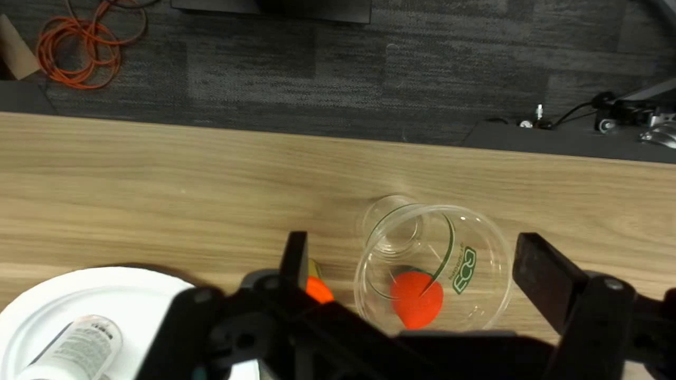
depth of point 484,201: 335 mm
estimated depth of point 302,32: 1327 mm
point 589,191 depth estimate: 342 mm
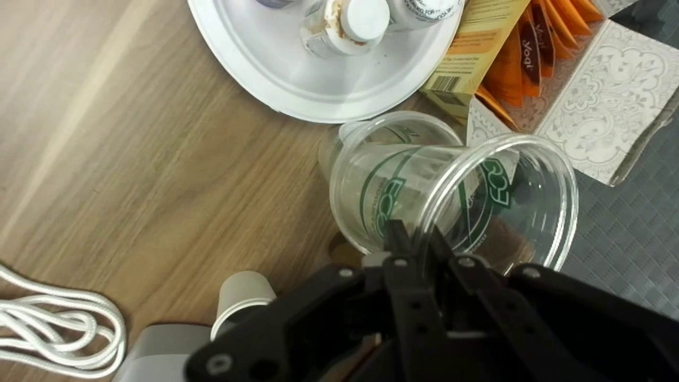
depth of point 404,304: 97 mm
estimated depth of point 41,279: 300 mm
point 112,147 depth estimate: 289 mm
